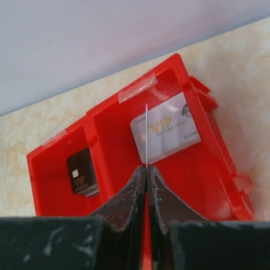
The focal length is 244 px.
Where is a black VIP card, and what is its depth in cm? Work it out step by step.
Location: (81, 171)
Edges: (77, 152), (86, 196)
Size in the image = sqrt((86 - 77)^2 + (196 - 152)^2) = 45 px
Physical size ≈ 6.1 cm
Depth = focal length * physical size / size in the image = 244 * 6.1 / 45 = 33.1 cm
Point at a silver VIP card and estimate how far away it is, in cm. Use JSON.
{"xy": [171, 132], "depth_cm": 26.5}
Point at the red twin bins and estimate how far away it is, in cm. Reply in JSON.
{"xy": [230, 186], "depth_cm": 17.8}
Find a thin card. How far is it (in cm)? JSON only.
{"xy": [146, 132], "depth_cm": 28.0}
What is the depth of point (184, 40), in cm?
29.6
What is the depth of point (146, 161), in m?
0.283
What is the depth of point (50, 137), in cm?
29.5
